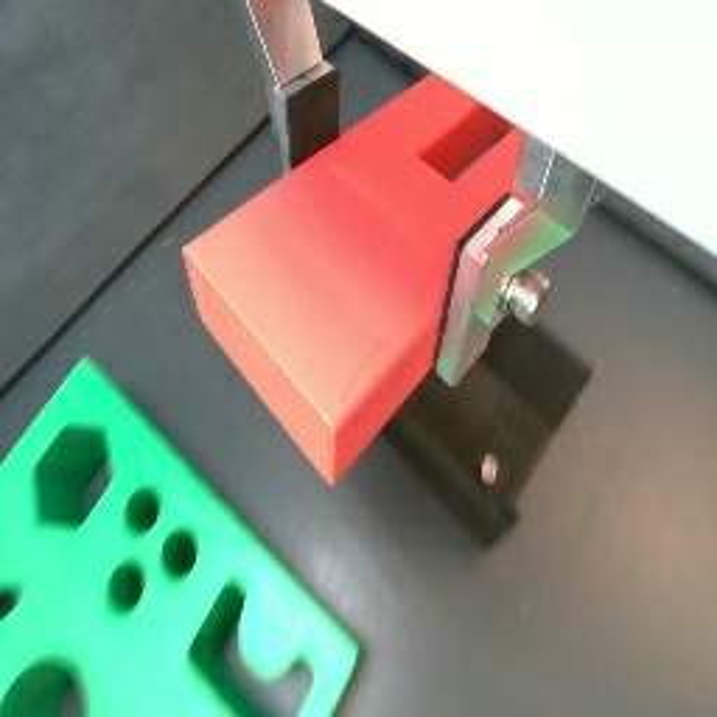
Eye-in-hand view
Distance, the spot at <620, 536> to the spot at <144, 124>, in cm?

As the crow flies, the spot at <620, 536> to the spot at <144, 124> is 42.3 cm.

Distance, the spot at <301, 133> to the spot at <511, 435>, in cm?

As the crow flies, the spot at <301, 133> to the spot at <511, 435> is 21.3 cm.

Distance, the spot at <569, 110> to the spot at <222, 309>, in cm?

As the crow flies, the spot at <569, 110> to the spot at <222, 309> is 9.7 cm.

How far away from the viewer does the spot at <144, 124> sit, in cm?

The camera is separated from the spot at <144, 124> by 36.3 cm.

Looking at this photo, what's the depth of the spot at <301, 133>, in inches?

The camera sees the spot at <301, 133> at a depth of 6.1 in.

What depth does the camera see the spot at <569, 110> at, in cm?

The spot at <569, 110> is at a depth of 6.7 cm.

